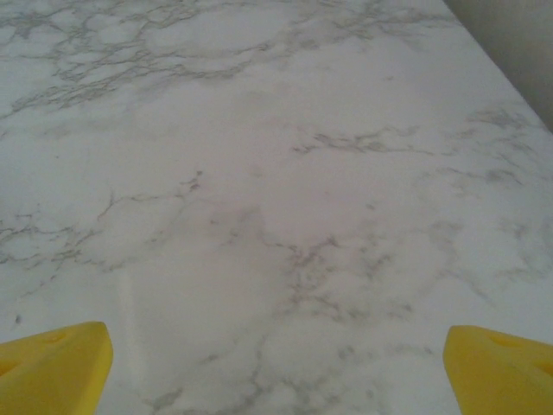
**Which of the point at (116,199) and the point at (511,175) is at the greater distance from the camera? Reply in plain English.**
the point at (511,175)

**At what distance from the camera does the point at (537,229) appear in centimeters? Reply in plain English.**
Roughly 21.8 cm from the viewpoint.

**Next, the distance between the point at (130,284) and the point at (116,199). I need it in centimeters. Reply in plain English.**
My estimate is 5.4 cm.

**What distance is there between the point at (511,175) and the point at (537,229) in centimeters? Reply in plain English.**
Just about 4.2 cm.

**how far between the point at (336,389) and the point at (118,304)
I need it in centimeters. Reply in plain English.**
11.8 cm or so.

**What's the z-distance of the point at (118,304) from the camera in centimeters? Reply in plain English.**
Its depth is about 17.5 cm.

**Judging by depth only, is the point at (45,123) nearer to the viewer than the point at (130,284)?**
no

